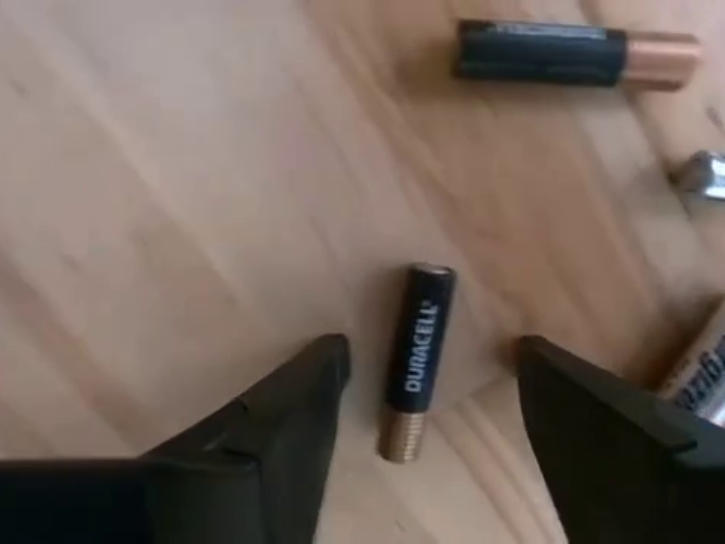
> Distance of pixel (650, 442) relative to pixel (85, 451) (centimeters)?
approx. 11.2 cm
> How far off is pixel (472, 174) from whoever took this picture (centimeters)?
approx. 9.3 cm
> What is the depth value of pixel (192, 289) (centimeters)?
approx. 10.0 cm
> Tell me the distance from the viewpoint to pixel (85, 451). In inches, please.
approx. 4.4 in
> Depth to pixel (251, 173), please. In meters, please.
approx. 0.094 m
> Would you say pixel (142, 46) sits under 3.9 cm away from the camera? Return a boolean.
false
